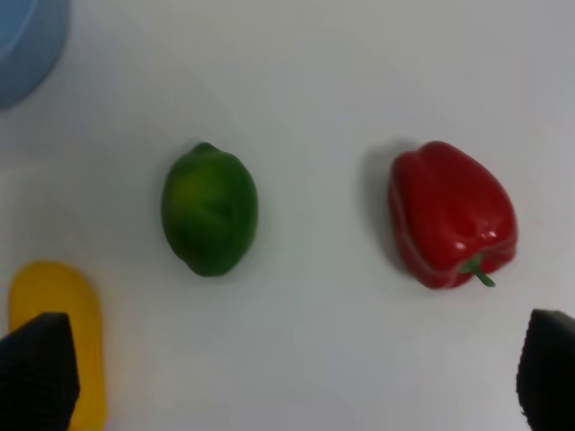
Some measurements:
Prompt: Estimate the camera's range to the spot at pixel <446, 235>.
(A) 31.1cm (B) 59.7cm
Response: (A)

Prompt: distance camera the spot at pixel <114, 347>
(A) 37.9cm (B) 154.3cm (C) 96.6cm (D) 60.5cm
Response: (A)

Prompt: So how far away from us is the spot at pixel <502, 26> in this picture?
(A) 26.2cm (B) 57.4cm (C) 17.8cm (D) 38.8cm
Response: (D)

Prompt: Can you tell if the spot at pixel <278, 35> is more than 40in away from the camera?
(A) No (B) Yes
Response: (A)

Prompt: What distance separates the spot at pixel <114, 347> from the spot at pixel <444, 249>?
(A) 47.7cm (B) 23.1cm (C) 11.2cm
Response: (B)

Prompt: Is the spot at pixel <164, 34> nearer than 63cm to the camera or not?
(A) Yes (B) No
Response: (A)

